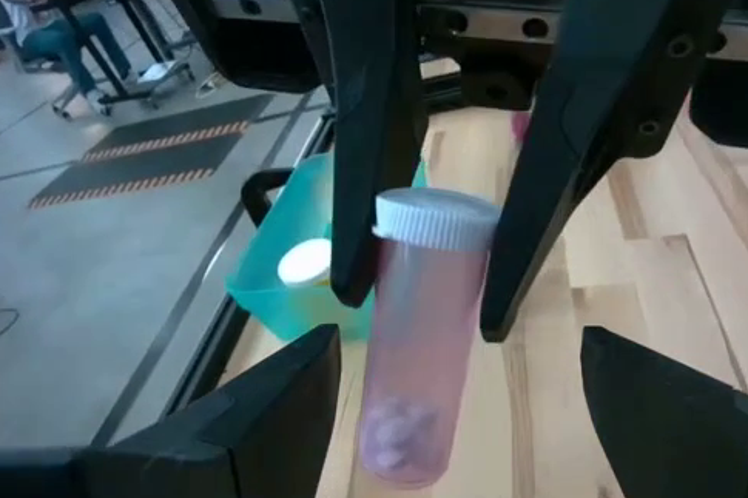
In this photo, of the teal bin and the pink medicine bottle at [434, 228], the more distant one is the teal bin.
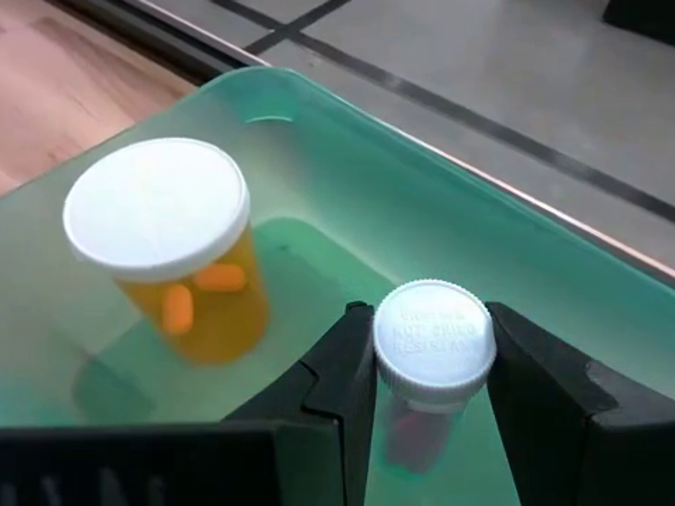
In this photo, of the white cap at [156, 203] and the teal bin, the more distant one is the teal bin.
